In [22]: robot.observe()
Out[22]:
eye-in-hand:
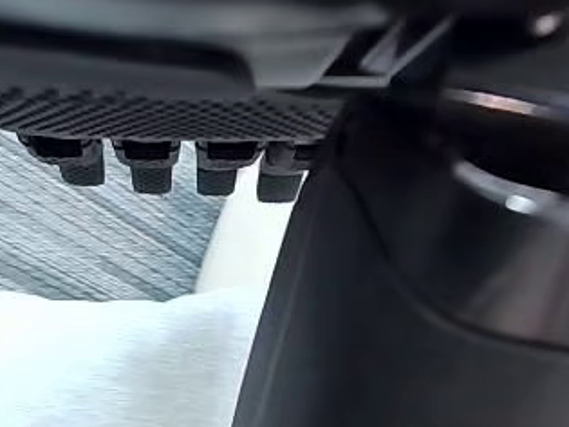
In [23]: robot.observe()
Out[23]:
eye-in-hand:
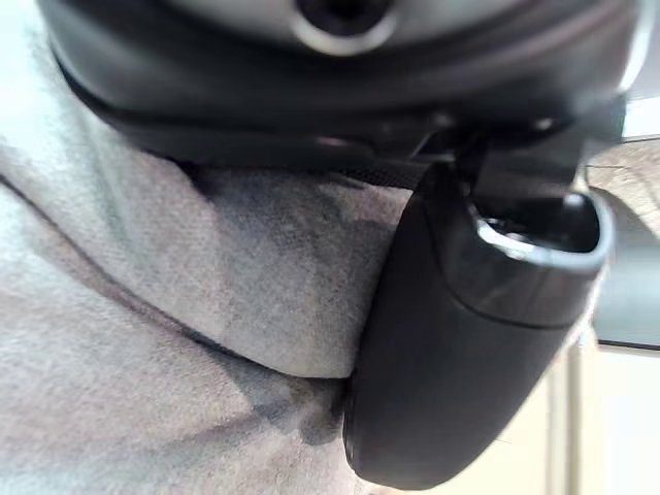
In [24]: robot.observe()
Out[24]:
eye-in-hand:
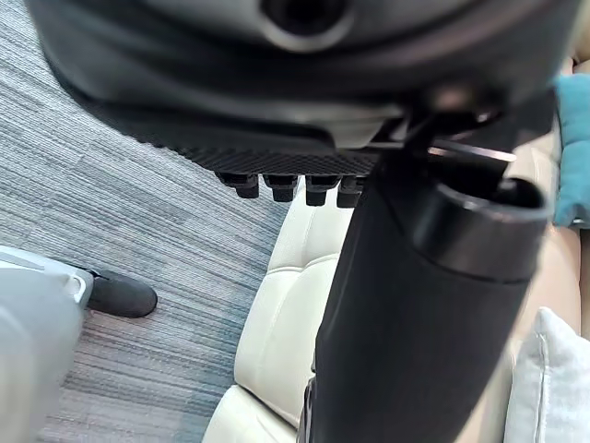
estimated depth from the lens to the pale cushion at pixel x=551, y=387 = 317 millimetres
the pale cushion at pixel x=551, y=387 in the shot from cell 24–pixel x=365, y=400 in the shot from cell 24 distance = 399 millimetres
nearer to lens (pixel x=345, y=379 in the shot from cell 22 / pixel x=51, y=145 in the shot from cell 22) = pixel x=345, y=379 in the shot from cell 22
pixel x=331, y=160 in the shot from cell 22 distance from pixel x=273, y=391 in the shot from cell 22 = 29 millimetres
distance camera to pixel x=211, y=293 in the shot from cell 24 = 569 millimetres
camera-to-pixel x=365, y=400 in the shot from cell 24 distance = 63 millimetres
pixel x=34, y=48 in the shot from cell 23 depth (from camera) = 73 millimetres
